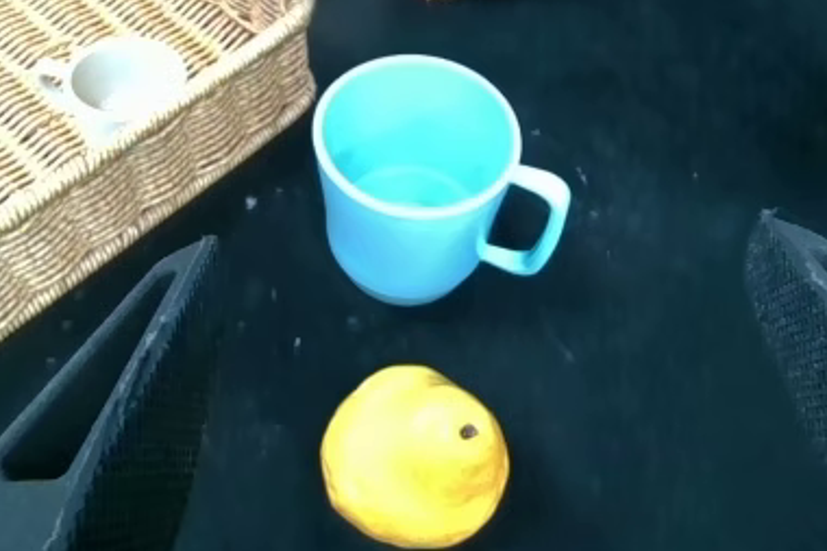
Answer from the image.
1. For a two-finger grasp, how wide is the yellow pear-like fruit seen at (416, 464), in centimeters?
6.9cm
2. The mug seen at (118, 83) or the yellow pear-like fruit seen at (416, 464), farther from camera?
The mug
